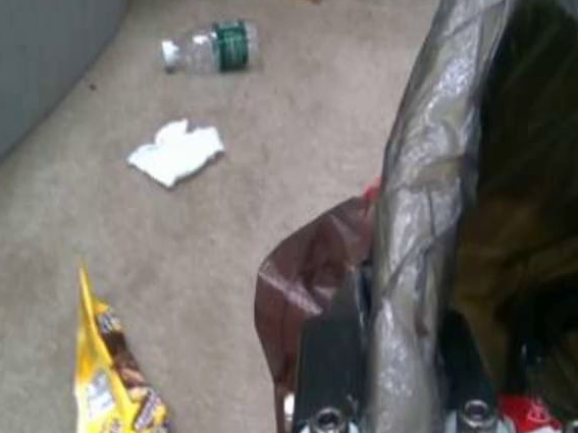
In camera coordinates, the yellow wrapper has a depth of 459 mm.
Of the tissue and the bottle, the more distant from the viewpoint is the bottle.
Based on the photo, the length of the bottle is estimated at 170 mm.
